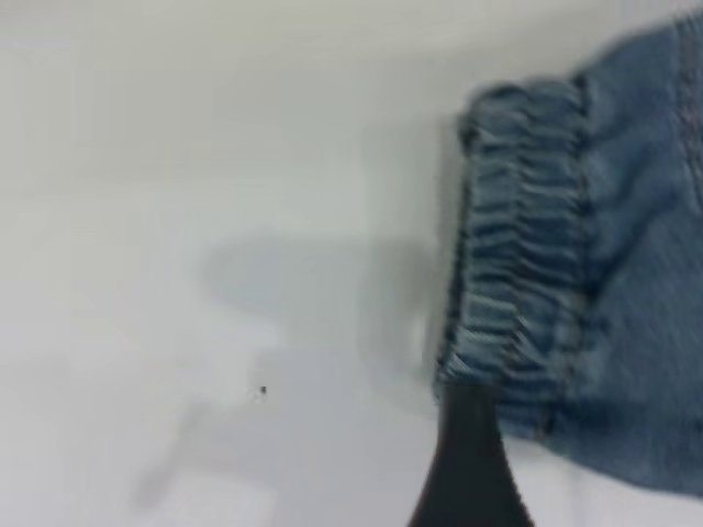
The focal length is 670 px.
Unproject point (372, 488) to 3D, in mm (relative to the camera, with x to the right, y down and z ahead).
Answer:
(6, 88, 275)

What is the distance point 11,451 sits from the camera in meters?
0.28

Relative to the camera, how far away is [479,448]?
9.9 cm

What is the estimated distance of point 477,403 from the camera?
0.11 m

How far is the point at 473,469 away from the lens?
0.09m

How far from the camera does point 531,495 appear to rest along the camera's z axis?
27.5 centimetres

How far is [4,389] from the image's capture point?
286 millimetres

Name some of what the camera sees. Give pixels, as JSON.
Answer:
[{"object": "table", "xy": [165, 165]}, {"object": "gathered waistband", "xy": [516, 242]}]

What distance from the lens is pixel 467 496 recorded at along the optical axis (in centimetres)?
8.7

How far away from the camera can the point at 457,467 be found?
0.309 feet

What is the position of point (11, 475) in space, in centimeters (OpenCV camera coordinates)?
(-14.2, 8.4, 27.7)
